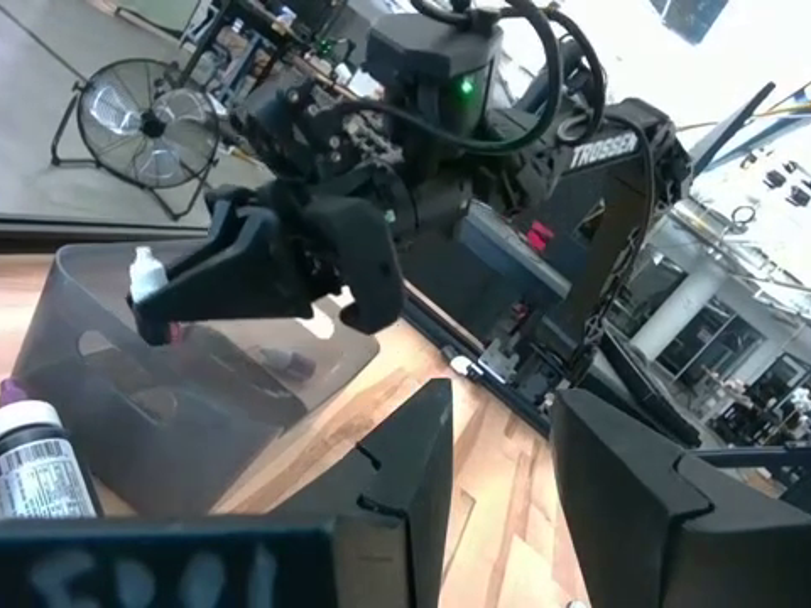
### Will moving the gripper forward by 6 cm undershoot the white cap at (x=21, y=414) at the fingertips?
Yes

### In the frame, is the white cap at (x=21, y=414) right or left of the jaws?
Left

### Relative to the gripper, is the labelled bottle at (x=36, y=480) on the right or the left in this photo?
Left

